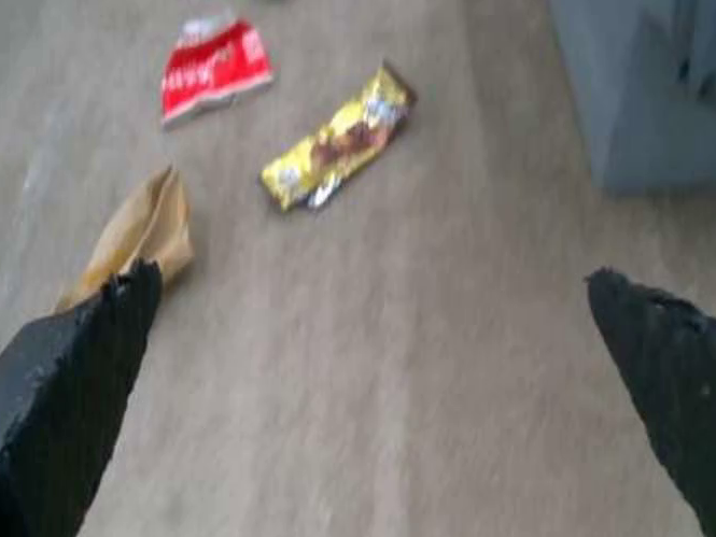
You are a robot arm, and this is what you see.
**Please estimate how far the point at 106,206 lies from the point at 268,531.
[A] 140 mm
[B] 421 mm
[C] 731 mm
[D] 243 mm**
B

**Measured from the camera, is the point at 84,29 farther than the point at 106,206?
[A] Yes
[B] No**
A

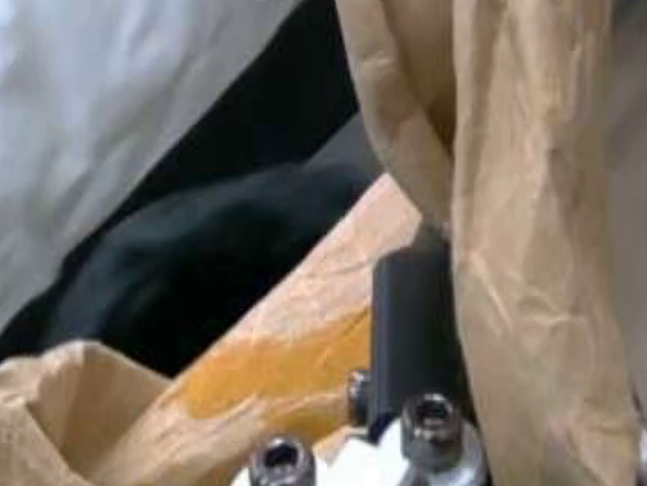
**Please estimate how far the point at 135,22 lies from the point at 140,83.
[A] 22 mm
[B] 31 mm
[C] 44 mm**
C

**Measured from the camera, is the point at 135,22 farther than the point at 633,141?
[A] Yes
[B] No**
B

